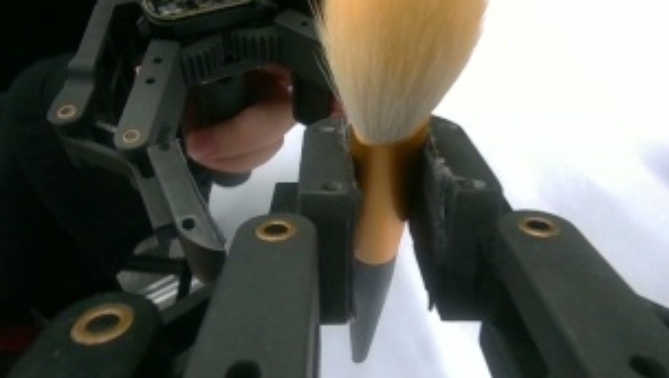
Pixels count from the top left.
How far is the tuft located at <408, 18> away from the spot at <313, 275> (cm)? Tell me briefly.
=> Estimated: 4 cm.
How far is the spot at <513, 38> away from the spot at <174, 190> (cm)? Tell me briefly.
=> Estimated: 34 cm.
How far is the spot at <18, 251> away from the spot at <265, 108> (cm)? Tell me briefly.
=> Estimated: 21 cm.
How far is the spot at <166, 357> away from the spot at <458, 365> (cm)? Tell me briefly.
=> Estimated: 18 cm.
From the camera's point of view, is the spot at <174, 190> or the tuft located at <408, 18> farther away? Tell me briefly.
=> I'd go with the spot at <174, 190>.
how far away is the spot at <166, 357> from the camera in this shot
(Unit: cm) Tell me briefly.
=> That's 6 cm.
